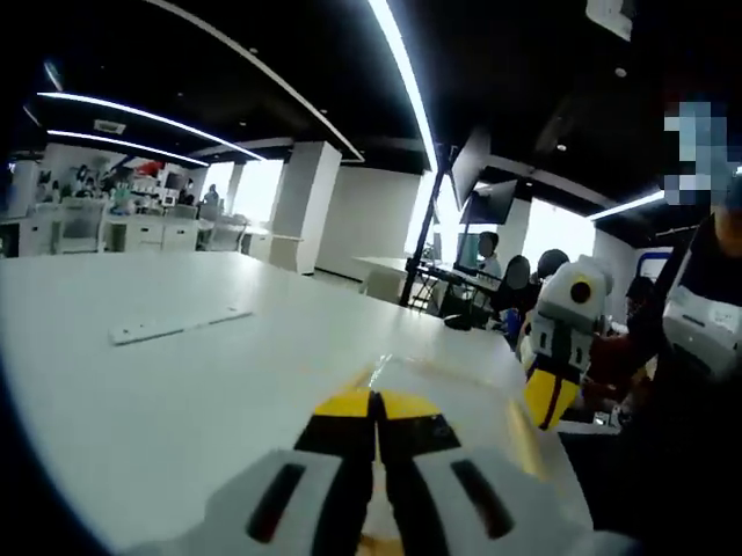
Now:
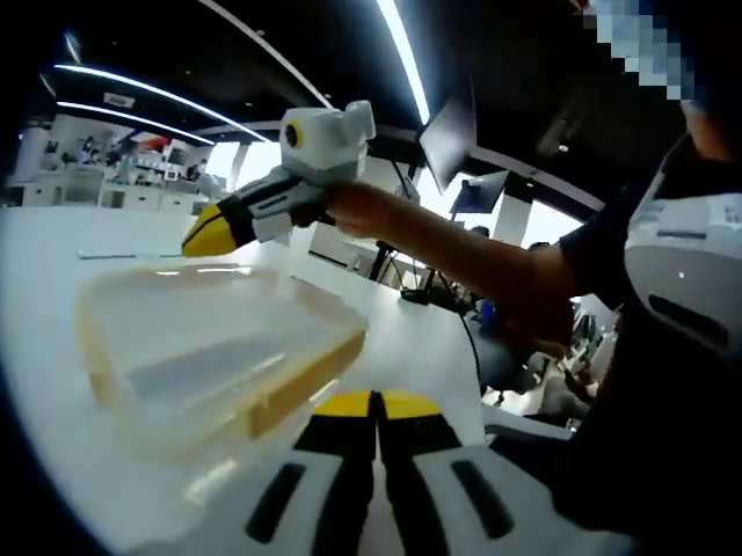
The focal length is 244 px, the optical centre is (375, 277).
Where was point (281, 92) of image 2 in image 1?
[275, 109]
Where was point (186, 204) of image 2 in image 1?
[190, 232]
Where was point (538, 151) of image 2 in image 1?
[536, 150]
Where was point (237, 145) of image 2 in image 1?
[231, 165]
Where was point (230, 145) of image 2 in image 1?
[224, 165]
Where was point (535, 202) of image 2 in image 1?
[534, 199]
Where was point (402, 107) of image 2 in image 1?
[401, 118]
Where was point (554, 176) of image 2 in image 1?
[553, 174]
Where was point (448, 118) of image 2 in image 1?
[474, 142]
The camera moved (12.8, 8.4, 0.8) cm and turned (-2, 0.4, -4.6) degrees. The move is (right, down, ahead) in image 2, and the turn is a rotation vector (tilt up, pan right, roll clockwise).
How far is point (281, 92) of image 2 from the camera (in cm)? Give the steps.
Match in image 1: (275, 109)
Lens distortion: too large to triangulate
Depth by eye: about 298.7 cm
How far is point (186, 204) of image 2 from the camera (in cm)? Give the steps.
Match in image 1: (190, 232)
Lens distortion: too large to triangulate
Depth by eye: about 183.1 cm
